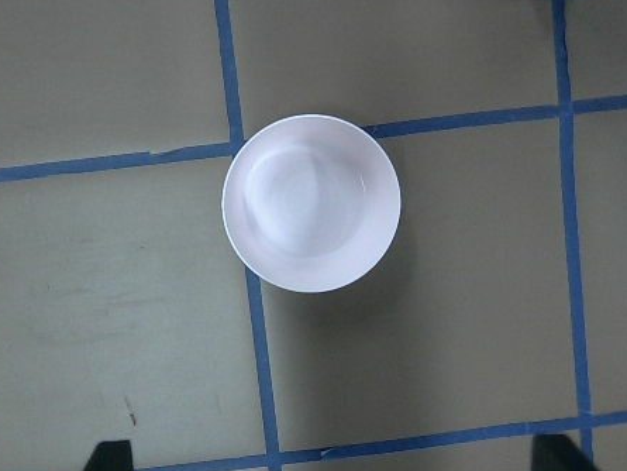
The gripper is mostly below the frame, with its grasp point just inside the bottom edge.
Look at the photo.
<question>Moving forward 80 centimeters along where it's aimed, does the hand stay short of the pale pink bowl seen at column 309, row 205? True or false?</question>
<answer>False</answer>
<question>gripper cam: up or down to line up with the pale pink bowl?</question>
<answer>Up, as the camera sees it.</answer>
